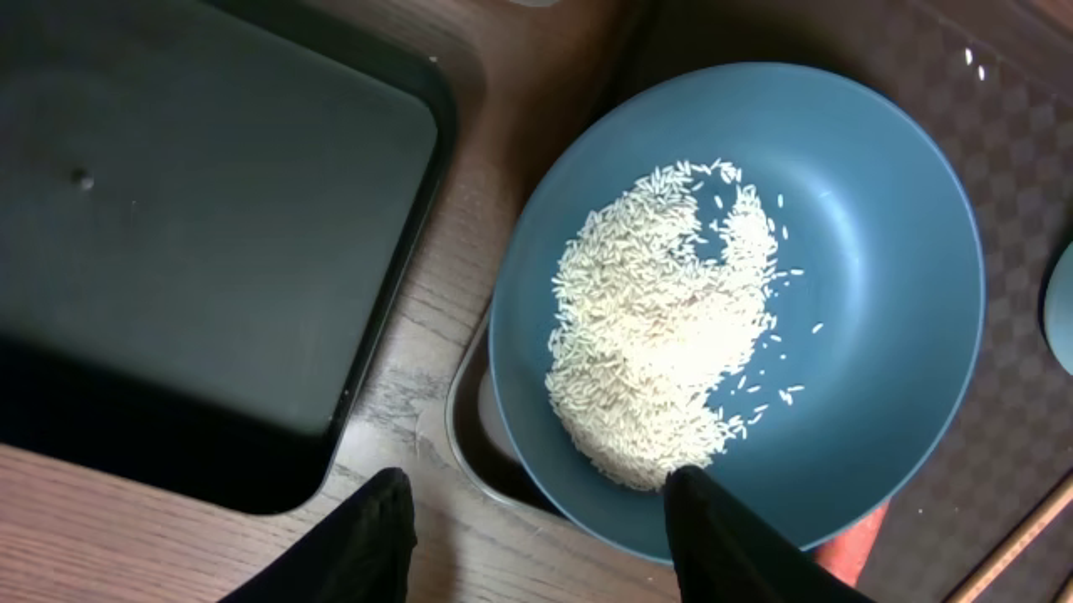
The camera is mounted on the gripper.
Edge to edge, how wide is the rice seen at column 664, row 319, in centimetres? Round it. A grasp on the rice seen at column 664, row 319 requires a jaw opening of about 10 centimetres.
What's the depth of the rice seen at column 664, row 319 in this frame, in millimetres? The distance between the lens and the rice seen at column 664, row 319 is 246 millimetres.
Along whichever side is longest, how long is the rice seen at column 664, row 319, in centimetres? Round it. From one end to the other, the rice seen at column 664, row 319 is roughly 15 centimetres.
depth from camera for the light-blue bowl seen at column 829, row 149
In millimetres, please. In camera coordinates, the light-blue bowl seen at column 829, row 149 has a depth of 224 millimetres.
